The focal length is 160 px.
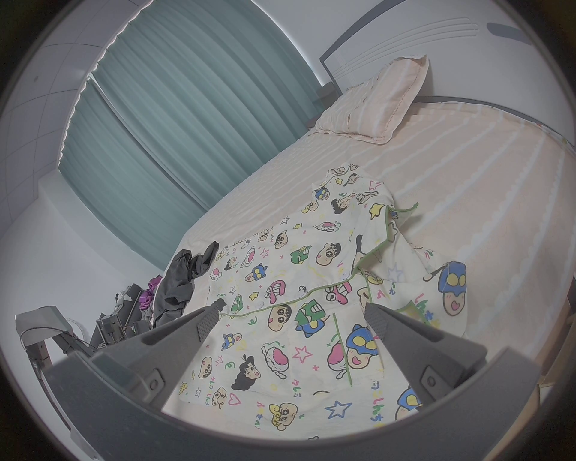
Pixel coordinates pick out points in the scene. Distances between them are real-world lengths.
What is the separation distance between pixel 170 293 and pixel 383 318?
644mm

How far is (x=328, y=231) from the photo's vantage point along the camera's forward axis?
28.1cm

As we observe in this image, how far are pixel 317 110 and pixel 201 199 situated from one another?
158.8 cm

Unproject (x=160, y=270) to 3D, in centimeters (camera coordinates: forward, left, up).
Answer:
(215.9, 217.1, -67.3)

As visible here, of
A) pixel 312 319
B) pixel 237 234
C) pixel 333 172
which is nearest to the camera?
pixel 312 319

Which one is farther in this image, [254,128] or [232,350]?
[254,128]

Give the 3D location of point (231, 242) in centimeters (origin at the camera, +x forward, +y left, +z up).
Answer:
(55.1, 20.6, -4.1)

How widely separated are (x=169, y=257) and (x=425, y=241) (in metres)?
2.811

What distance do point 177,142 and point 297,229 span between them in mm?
1688

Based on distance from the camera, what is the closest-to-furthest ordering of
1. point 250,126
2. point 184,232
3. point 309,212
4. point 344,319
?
point 344,319 < point 309,212 < point 250,126 < point 184,232

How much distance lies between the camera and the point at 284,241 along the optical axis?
1.170 ft

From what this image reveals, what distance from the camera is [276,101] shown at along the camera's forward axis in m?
1.204

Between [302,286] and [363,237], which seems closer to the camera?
[363,237]

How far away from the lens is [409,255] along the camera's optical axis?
143mm

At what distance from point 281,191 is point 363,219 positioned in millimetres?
424

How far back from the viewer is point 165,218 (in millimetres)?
1682

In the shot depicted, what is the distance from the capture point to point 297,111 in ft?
4.286

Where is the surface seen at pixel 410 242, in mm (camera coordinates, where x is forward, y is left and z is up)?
(187, -175, -16)

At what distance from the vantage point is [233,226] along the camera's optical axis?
0.647 meters

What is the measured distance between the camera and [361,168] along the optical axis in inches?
13.97

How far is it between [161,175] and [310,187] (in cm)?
181.3

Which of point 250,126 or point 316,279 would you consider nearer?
point 316,279

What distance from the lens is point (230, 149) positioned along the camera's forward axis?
4.536ft
